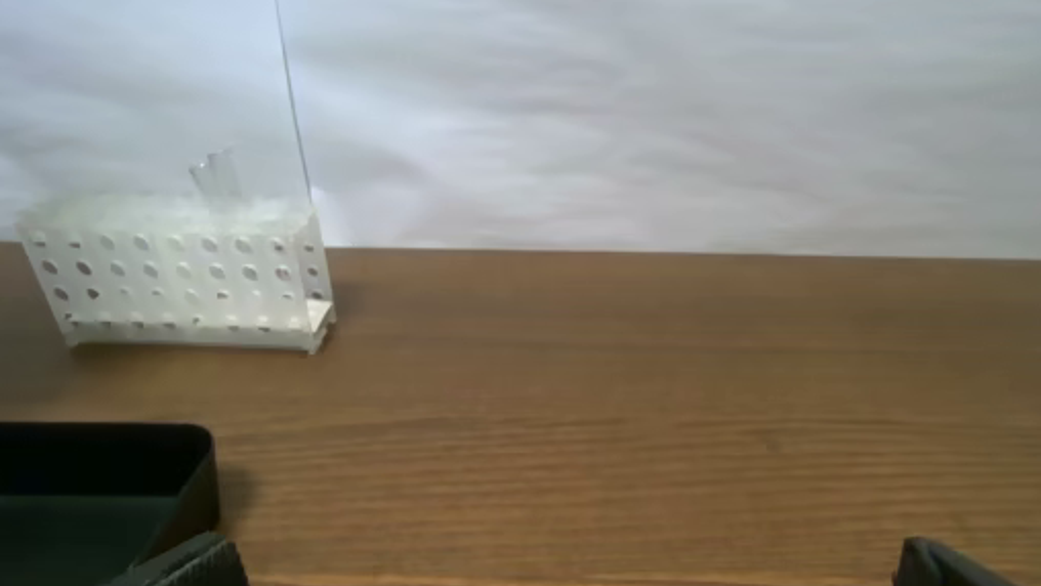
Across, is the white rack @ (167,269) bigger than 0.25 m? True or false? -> False
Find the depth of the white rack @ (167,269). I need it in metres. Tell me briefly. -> About 0.441 m.
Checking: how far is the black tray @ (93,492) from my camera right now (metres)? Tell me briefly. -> I'd say 0.341 m.
